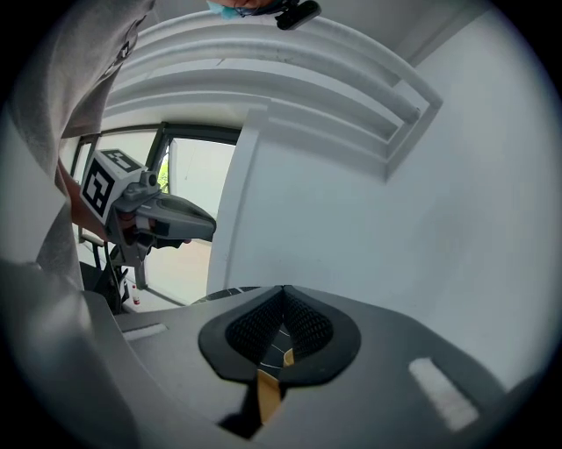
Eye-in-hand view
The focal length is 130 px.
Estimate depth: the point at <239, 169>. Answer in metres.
0.676
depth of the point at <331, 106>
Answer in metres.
0.691
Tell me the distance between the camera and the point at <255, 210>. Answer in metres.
0.735
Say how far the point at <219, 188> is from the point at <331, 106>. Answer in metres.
1.052
